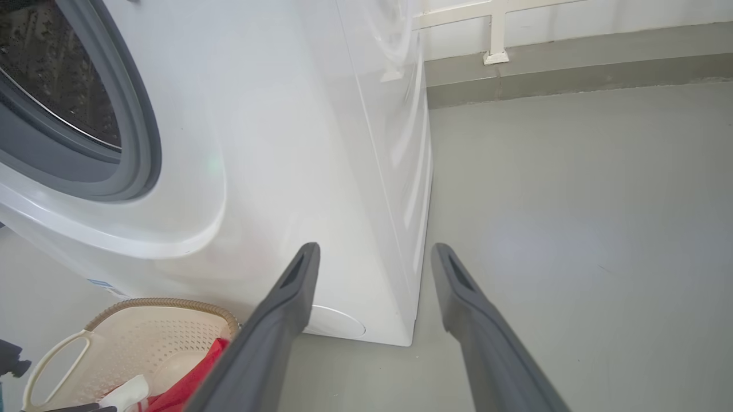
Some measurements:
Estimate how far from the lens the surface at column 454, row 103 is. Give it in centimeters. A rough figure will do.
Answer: The surface at column 454, row 103 sits about 82 cm away.
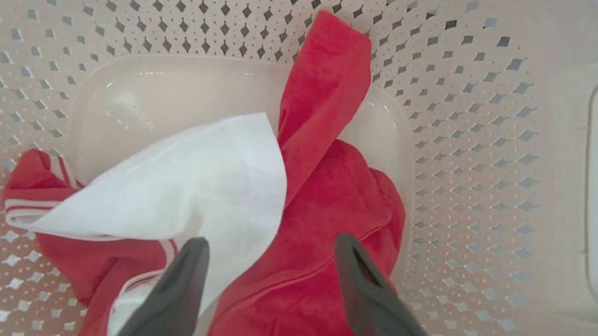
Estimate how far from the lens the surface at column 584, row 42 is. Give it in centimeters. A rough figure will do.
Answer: The surface at column 584, row 42 sits about 14 cm away.
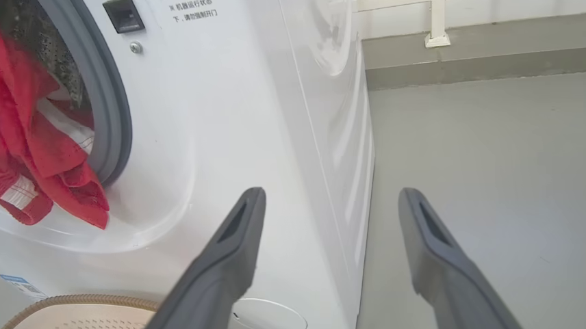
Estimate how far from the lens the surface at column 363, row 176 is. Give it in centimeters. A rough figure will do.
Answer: The surface at column 363, row 176 sits about 54 cm away.
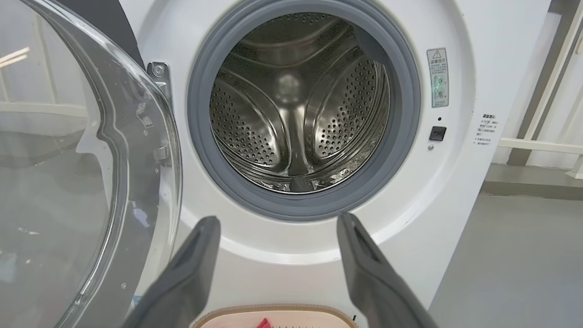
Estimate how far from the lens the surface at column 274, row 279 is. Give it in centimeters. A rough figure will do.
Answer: The surface at column 274, row 279 sits about 52 cm away.
